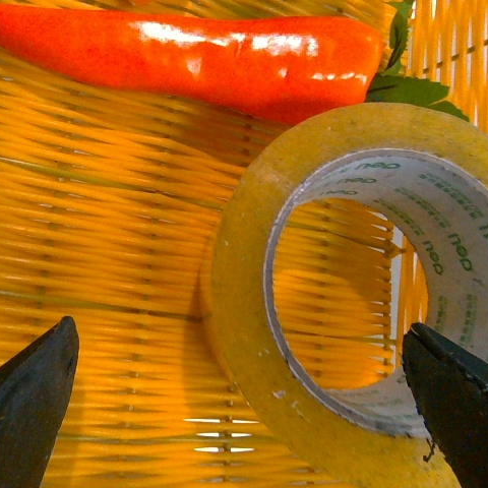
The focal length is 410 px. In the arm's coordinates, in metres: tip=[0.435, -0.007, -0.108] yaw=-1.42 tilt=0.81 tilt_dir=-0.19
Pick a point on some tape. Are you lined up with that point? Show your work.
Tape: pixel (418, 165)
Where the gripper would land if it went straight down: (227, 335)
Gap right in the picture ~ 0.056 m
Gap up in the picture ~ 0.052 m
Picture right, in the arm's axes = (cos(yaw), sin(yaw)) = (cos(-1.42), sin(-1.42)) = (0.150, -0.989)
Picture up, in the arm's axes = (-sin(yaw), cos(yaw)) = (0.989, 0.150)
Move = gap right * picture right + gap up * picture up = 0.056 * (0.150, -0.989) + 0.052 * (0.989, 0.150) = (0.060, -0.048) m
Goal = tip + move = (0.435, -0.007) + (0.060, -0.048) = (0.495, -0.055) m
Length of the move = sqrt(0.060**2 + (-0.048)**2) = 0.077 m
Lined up (within 0.02 m)? 0.077 >= 0.02, so no
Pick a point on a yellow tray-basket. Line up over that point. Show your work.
Yellow tray-basket: pixel (41, 197)
Where the gripper would land if it went straight down: (227, 335)
Gap right in the picture ~ -0.051 m
Gap up in the picture ~ 0.046 m
Picture right, in the arm's axes = (cos(yaw), sin(yaw)) = (cos(-1.42), sin(-1.42)) = (0.150, -0.989)
Picture up, in the arm's axes = (-sin(yaw), cos(yaw)) = (0.989, 0.150)
Move = gap right * picture right + gap up * picture up = -0.051 * (0.150, -0.989) + 0.046 * (0.989, 0.150) = (0.038, 0.057) m
Goal = tip + move = (0.435, -0.007) + (0.038, 0.057) = (0.473, 0.050) m
Length of the move = sqrt(0.038**2 + 0.057**2) = 0.069 m
Already lined up (within 0.02 m)? 0.069 >= 0.02, so no
